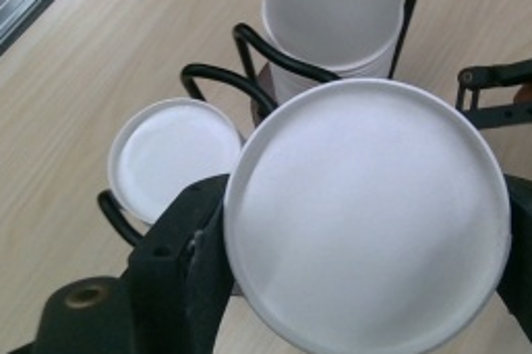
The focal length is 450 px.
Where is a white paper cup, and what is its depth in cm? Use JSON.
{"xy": [176, 145], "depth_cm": 18.4}
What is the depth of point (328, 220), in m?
0.090
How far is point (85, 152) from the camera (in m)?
0.334
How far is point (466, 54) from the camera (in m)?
0.354
